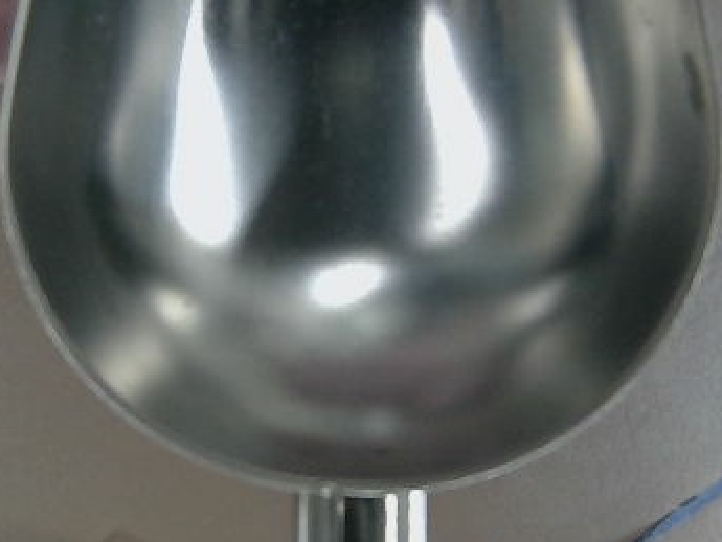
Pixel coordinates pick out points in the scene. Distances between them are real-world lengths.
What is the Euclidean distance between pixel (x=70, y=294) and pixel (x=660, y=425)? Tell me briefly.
roughly 34.8 centimetres
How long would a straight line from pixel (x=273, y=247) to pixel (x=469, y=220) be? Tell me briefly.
Roughly 2.1 centimetres in a straight line.
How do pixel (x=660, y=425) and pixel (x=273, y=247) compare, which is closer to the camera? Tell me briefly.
Pixel (x=273, y=247) sits closer.
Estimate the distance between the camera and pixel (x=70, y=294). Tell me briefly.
It's about 10.9 centimetres away.
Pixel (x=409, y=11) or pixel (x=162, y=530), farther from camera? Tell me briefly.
Farther: pixel (x=162, y=530)
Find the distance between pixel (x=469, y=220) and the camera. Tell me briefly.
Pixel (x=469, y=220) sits about 10.2 centimetres away.
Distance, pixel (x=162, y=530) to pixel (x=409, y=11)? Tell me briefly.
Estimated: 30.9 centimetres.
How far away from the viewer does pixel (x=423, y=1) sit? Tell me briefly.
Approximately 9.9 centimetres.
